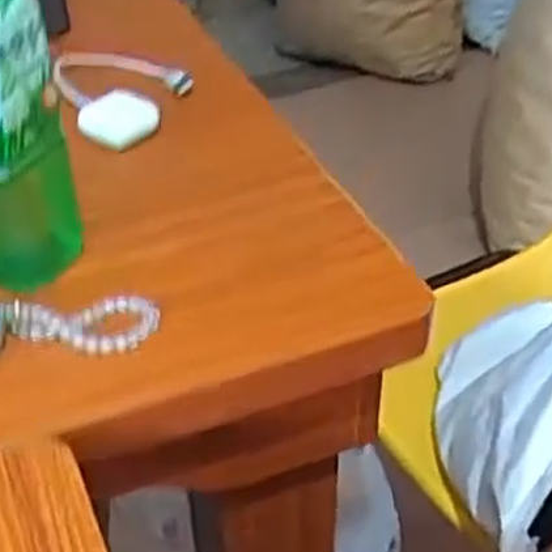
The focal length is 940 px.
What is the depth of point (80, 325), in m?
0.469
